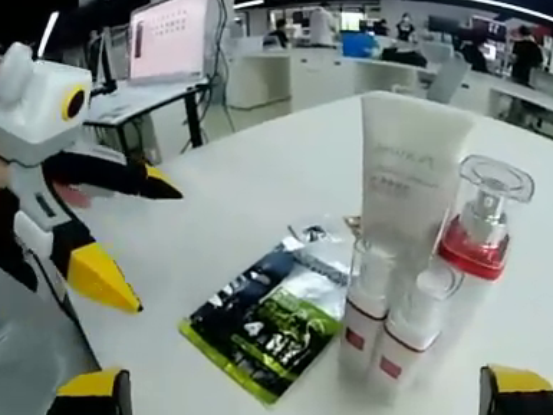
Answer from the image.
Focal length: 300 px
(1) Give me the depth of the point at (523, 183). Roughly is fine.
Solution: 11cm.
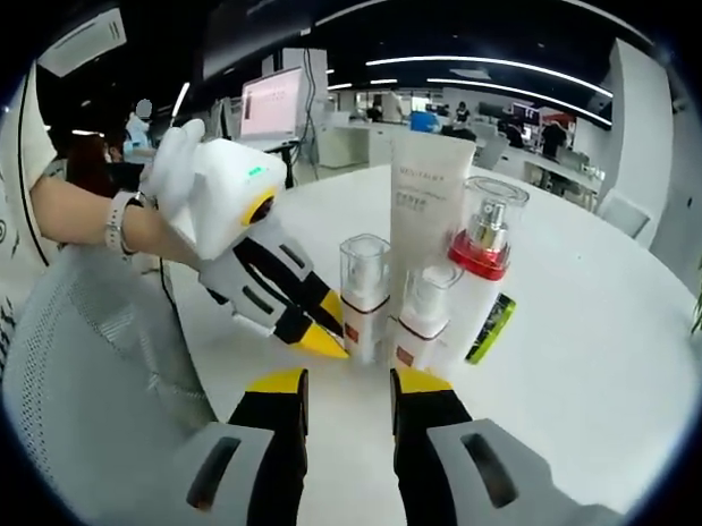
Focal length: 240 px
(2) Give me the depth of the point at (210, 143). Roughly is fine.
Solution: 11cm.
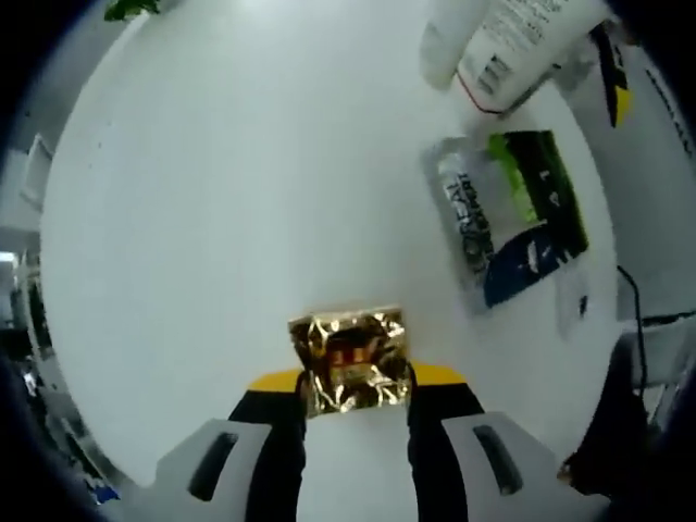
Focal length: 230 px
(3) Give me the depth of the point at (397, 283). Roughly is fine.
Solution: 14cm.
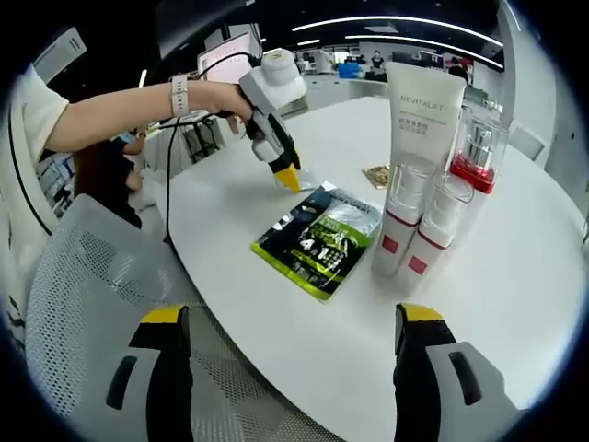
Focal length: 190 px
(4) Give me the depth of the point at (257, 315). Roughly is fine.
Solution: 18cm.
